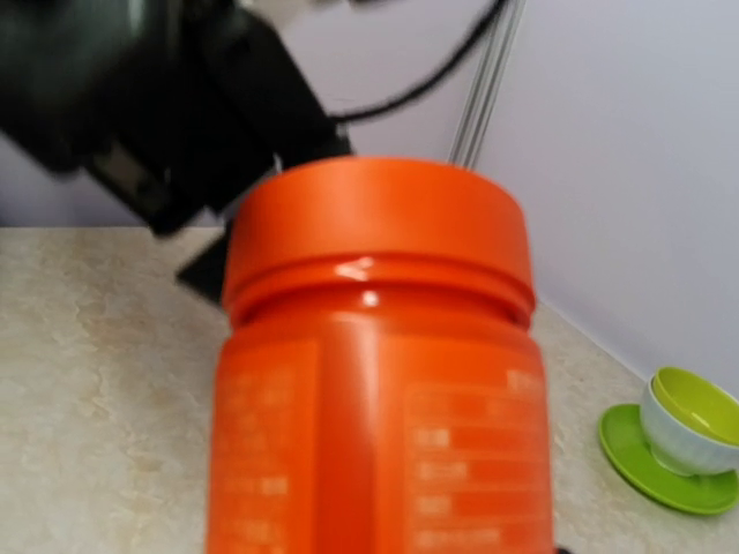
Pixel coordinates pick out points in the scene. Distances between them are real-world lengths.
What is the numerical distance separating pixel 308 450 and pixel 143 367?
17.48 inches

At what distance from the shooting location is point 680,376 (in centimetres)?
54.1

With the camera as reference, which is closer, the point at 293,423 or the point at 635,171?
the point at 293,423

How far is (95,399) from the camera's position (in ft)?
1.378

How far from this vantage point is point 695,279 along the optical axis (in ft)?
2.104

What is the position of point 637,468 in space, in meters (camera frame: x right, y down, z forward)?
(0.253, 0.176, 0.500)

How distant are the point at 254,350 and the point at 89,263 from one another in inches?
23.12

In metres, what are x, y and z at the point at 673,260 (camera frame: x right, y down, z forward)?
(0.377, -0.021, 0.666)

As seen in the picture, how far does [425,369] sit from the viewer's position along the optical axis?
68 millimetres

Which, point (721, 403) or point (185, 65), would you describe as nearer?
point (185, 65)

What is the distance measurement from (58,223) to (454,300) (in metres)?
0.728

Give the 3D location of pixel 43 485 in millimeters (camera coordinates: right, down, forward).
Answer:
(-204, 133, 337)

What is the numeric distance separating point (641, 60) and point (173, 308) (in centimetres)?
63.9

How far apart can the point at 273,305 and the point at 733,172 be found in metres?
0.685

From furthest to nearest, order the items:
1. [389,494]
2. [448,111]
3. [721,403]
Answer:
[448,111] > [721,403] > [389,494]

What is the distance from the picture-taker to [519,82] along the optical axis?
872mm

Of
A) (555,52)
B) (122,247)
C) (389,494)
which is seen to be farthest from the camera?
(555,52)

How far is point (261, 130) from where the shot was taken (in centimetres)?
16.3

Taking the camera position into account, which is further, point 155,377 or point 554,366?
point 554,366

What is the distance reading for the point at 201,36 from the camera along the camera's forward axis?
140mm

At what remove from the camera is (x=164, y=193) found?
0.176 meters

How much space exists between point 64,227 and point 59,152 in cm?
58.6

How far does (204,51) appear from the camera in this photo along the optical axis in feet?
0.460
